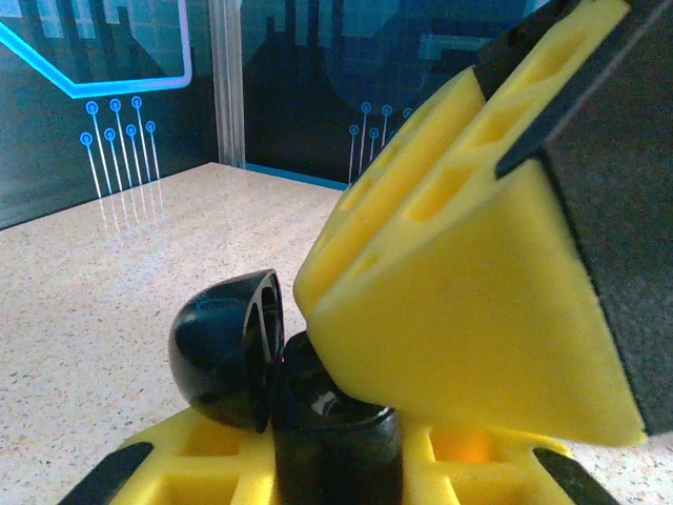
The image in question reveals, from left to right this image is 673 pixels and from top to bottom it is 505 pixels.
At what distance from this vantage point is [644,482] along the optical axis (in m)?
0.25

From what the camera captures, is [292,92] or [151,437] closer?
[151,437]

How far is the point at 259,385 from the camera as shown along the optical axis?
6.4cm

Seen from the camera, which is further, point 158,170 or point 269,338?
point 158,170

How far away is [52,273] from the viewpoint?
0.41 metres

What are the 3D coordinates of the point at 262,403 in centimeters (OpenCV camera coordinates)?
(-1.2, 2.4, 6.4)

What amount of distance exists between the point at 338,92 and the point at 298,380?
2.242 feet

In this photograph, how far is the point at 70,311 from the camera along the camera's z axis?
0.36m

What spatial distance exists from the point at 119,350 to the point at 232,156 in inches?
21.69

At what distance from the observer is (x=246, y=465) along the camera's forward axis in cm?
5.5

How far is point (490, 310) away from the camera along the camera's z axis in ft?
0.15

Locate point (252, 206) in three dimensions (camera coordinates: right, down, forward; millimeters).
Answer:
(-123, -67, 605)

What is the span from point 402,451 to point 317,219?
1.708 feet

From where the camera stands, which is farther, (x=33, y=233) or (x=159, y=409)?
(x=33, y=233)

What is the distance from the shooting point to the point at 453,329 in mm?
49

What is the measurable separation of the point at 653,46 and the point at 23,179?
2.065ft

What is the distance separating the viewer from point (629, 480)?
0.25 m

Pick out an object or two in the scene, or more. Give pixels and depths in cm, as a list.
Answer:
- black charging case (330, 442): 5.6 cm
